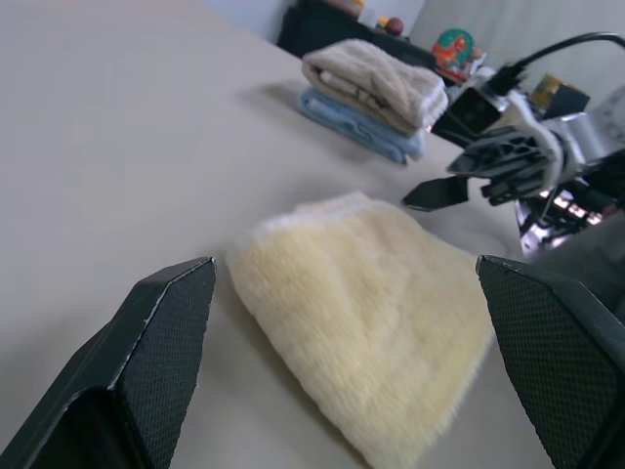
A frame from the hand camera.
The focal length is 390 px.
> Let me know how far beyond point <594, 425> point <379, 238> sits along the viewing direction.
Depth difference is 18.9 centimetres.
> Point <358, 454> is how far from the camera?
Around 15.5 centimetres.
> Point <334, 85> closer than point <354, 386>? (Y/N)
N
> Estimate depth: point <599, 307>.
Somewhere near 6.8 centimetres.
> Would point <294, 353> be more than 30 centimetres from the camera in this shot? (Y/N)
N
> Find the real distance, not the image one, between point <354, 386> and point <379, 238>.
It comes to 10.8 centimetres.
